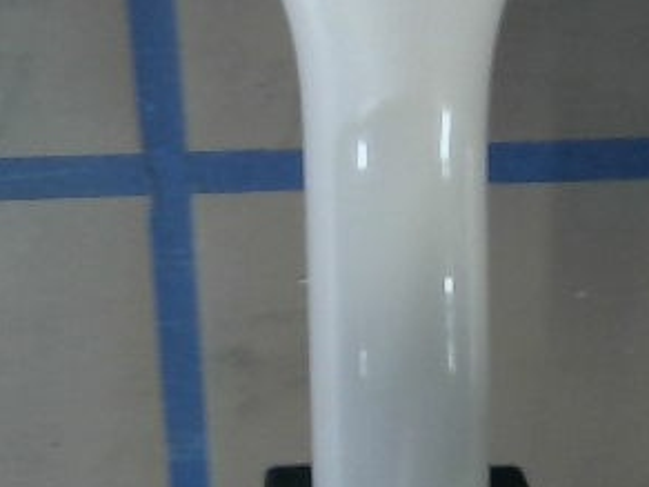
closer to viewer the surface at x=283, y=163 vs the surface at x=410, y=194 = the surface at x=410, y=194
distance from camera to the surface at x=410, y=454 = 12.2 cm
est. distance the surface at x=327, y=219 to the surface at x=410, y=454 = 2.9 cm
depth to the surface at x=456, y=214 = 11.6 cm
